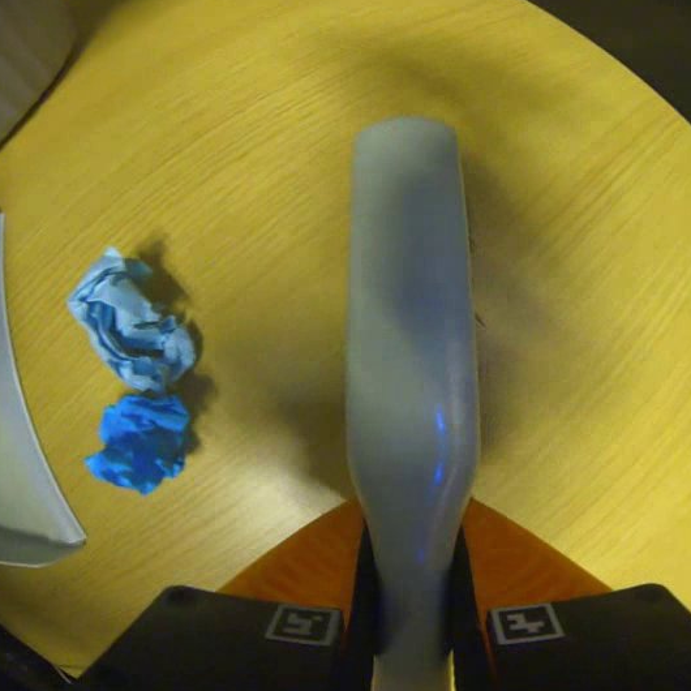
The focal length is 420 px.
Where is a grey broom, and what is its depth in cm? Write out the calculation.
Pixel: (410, 361)
Edges: (347, 450), (477, 445)
Apparent size = √((477 − 347)² + (450 − 445)²) = 130 px
Physical size ≈ 3.3 cm
Distance from the camera = focal length × physical size ÷ apparent size = 420 × 3.3 ÷ 130 = 10.7 cm
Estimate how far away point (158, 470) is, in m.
0.132
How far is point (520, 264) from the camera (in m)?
0.163
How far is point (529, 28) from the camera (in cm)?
17.9
